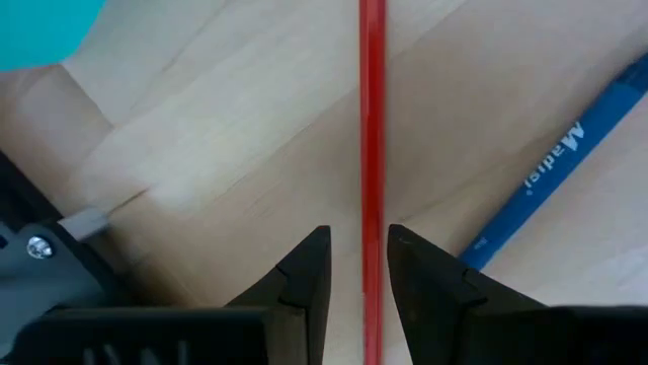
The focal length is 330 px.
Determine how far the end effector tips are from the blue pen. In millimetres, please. 63 mm.
